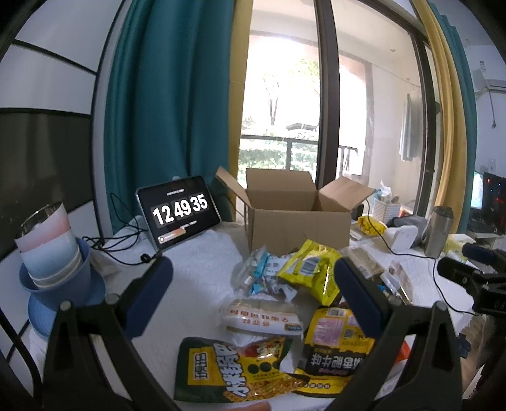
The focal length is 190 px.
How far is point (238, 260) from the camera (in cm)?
46.9
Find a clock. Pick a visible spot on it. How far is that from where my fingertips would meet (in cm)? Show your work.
Where the fingertips would meet: pixel (251, 255), depth ≈ 13.1 cm
Clock: pixel (178, 210), depth ≈ 54.1 cm
Forward = object depth - fingertip depth = 54.1 - 13.1 = 41.0 cm
Right of the fingertips ≈ -21.5 cm
Down from the fingertips ≈ -1.9 cm
Distance = sqrt(forward^2 + right^2 + down^2) = sqrt(41.0^2 + (-21.5)^2 + (-1.9)^2) = 46.3 cm
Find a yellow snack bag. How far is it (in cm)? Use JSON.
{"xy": [310, 267], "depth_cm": 30.9}
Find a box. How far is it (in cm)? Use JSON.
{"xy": [287, 211], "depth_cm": 45.0}
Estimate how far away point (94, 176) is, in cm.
44.0
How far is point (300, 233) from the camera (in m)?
0.451
